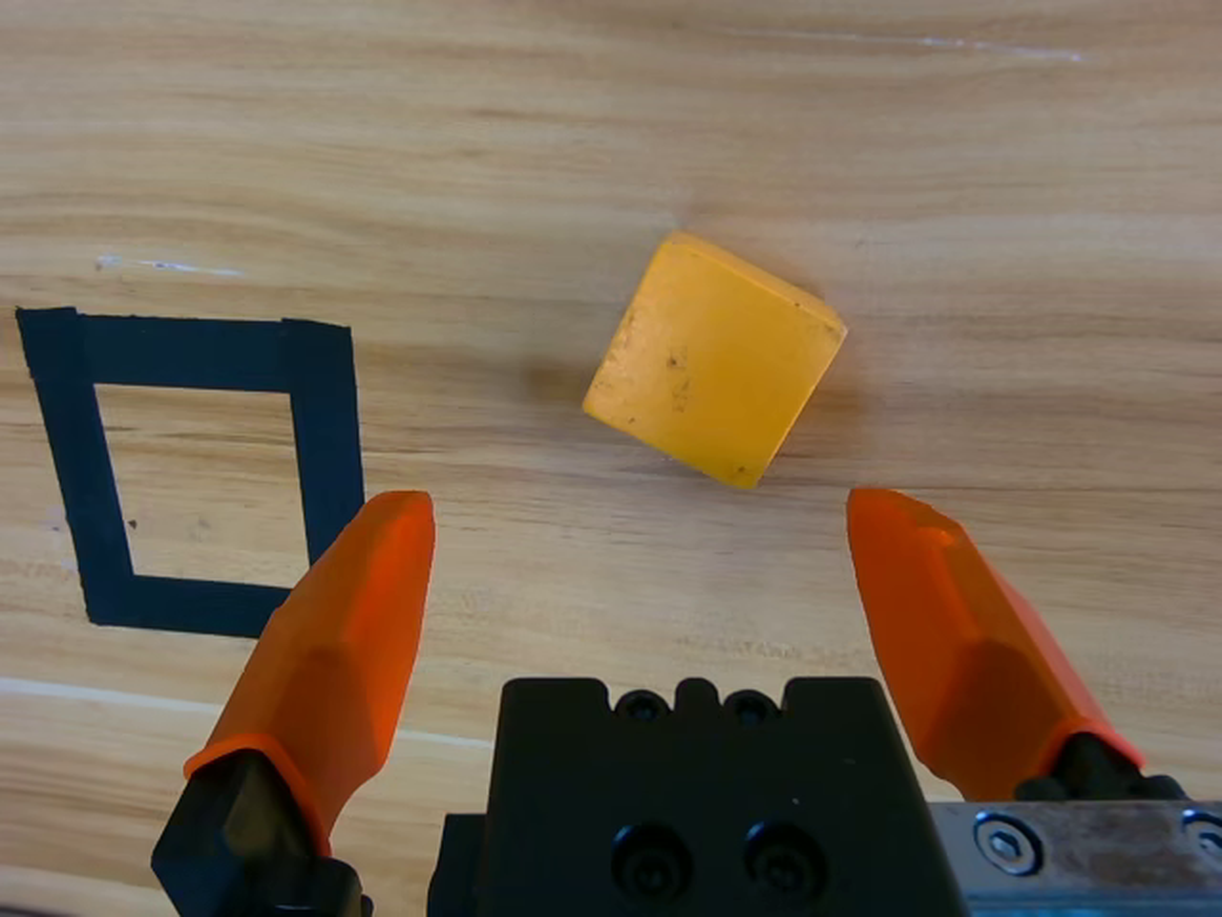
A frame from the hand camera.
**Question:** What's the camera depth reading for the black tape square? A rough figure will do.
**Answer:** 214 mm.

